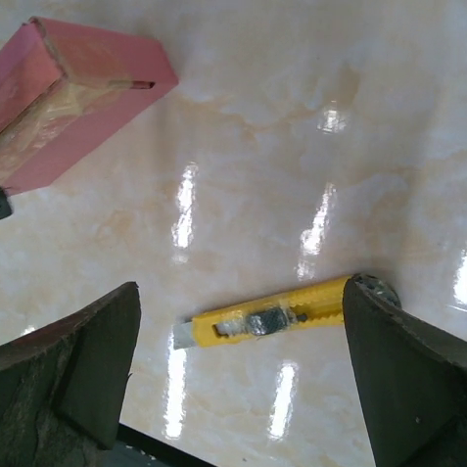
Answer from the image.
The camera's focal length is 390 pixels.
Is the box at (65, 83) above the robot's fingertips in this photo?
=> Yes.
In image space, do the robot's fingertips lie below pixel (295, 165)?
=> Yes.
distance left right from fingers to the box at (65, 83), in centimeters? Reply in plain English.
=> Compared with the fingertips, the box at (65, 83) sits off to the side by 6.5 centimeters left.
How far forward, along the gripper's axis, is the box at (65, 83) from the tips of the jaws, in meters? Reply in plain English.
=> The remaining forward travel before the fingers are even with the box at (65, 83) is 0.052 meters.
